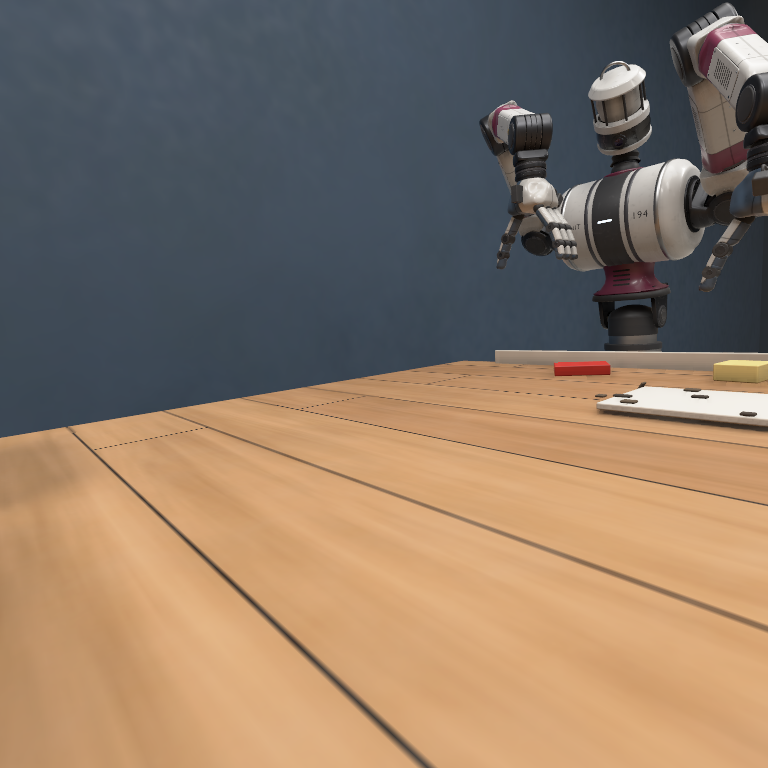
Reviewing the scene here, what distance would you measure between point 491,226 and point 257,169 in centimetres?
124.5

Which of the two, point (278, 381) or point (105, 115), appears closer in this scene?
point (105, 115)

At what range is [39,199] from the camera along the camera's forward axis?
1226mm

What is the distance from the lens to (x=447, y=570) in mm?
234

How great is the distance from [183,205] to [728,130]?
1378 millimetres

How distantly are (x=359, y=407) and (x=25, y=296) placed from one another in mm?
1060

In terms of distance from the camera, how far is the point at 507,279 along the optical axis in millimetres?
2500

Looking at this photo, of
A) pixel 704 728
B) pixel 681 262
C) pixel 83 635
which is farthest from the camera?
pixel 681 262

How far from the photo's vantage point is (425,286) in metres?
2.123

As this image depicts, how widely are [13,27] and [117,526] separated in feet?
4.858

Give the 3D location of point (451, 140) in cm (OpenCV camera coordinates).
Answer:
(30.5, -110.0, 217.1)

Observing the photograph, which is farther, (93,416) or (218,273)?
(218,273)

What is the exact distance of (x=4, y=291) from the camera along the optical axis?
119.2 cm

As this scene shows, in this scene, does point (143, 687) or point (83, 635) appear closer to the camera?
point (143, 687)

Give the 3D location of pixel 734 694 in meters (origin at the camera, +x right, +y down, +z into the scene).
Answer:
(0.109, 0.097, 0.150)

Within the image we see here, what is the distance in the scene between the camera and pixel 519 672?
0.542 ft

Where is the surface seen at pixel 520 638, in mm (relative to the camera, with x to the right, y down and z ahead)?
(52, 96, 182)

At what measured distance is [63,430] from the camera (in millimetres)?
658

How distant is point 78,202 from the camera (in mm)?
1279

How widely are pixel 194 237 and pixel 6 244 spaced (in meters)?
0.466

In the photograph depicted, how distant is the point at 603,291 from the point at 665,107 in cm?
332.9

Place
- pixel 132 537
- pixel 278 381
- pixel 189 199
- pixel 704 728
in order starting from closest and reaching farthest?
pixel 704 728 → pixel 132 537 → pixel 189 199 → pixel 278 381

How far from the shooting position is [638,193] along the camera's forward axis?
3.696 feet
